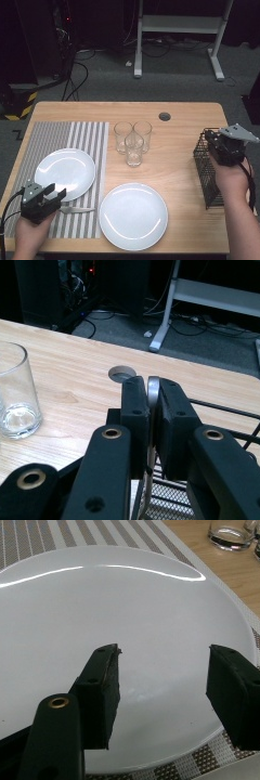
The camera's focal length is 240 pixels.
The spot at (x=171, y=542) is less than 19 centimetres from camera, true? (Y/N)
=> N
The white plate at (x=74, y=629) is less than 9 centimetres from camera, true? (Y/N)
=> N
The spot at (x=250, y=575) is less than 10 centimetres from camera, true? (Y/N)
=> N
